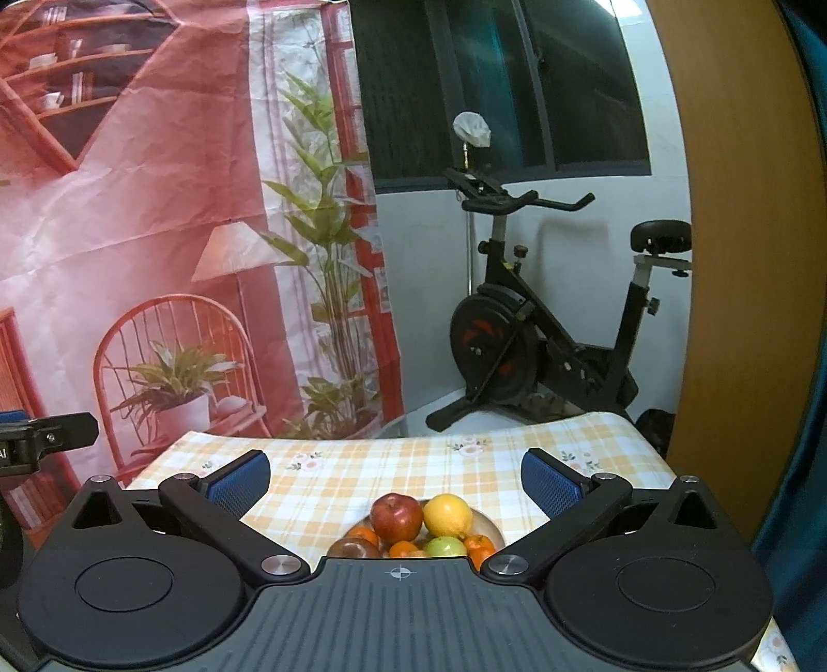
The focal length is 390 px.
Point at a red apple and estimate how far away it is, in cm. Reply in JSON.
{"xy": [397, 516], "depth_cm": 40.7}
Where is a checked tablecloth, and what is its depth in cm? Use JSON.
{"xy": [362, 476], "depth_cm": 58.1}
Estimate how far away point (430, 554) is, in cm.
36.2
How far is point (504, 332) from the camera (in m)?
1.412
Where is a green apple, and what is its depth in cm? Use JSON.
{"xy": [446, 546], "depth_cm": 36.3}
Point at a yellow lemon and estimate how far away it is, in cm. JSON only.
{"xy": [447, 515], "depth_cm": 40.7}
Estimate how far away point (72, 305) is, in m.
0.570
